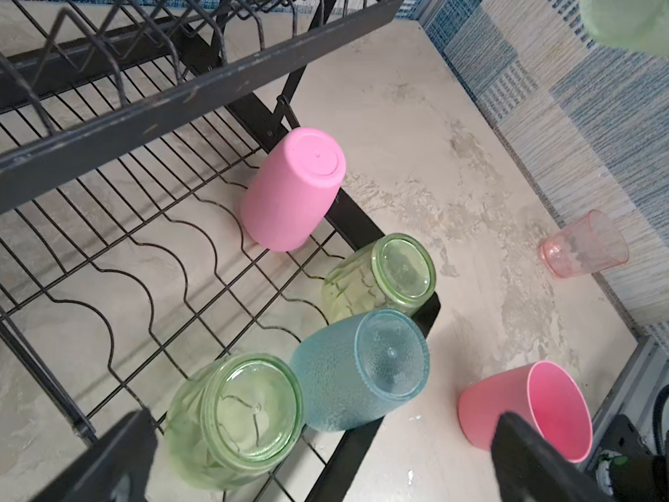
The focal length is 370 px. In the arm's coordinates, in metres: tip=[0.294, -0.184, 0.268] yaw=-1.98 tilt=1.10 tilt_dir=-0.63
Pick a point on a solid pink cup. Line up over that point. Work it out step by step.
Solid pink cup: pixel (549, 388)
Going straight down, the gripper lands at: (210, 462)
Offset right in the picture ≈ 0.335 m
Offset up in the picture ≈ 0.065 m
Picture right, in the arm's axes = (cos(yaw), sin(yaw)) = (cos(-1.98), sin(-1.98)) = (-0.398, -0.917)
Picture up, in the arm's axes = (-sin(yaw), cos(yaw)) = (0.917, -0.398)
Move = offset right * picture right + offset up * picture up = 0.335 * (-0.398, -0.917) + 0.065 * (0.917, -0.398) = (-0.074, -0.333) m
Target = tip + move = (0.294, -0.184) + (-0.074, -0.333) = (0.220, -0.517) m
Distance to move = sqrt((-0.074)^2 + (-0.333)^2) = 0.341 m
Lined up to begin with (within 0.02 m)? 0.341 >= 0.02, so no
